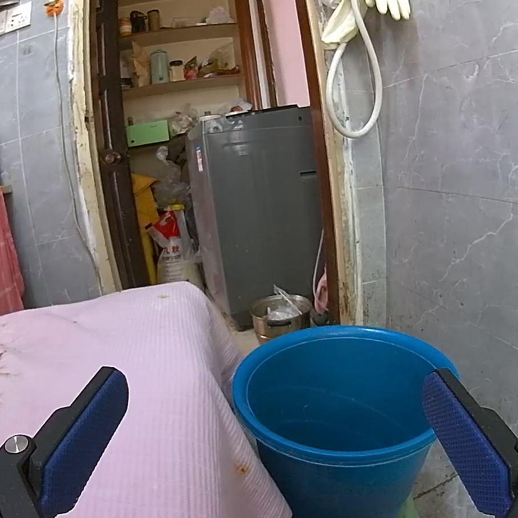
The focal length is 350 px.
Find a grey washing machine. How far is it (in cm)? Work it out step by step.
Location: (252, 174)
Endpoints: (246, 113), (268, 295)
Size in the image = sqrt((268 - 246)^2 + (295 - 113)^2) = 183 px
True size ≈ 72.1 cm
Depth = focal length * true size / size in the image = 350 * 72.1 / 183 = 137.9 cm
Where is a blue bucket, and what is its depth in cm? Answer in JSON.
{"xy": [329, 403], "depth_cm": 52.3}
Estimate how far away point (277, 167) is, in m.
1.317
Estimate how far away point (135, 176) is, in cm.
168.4
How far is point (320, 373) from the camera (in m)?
0.512
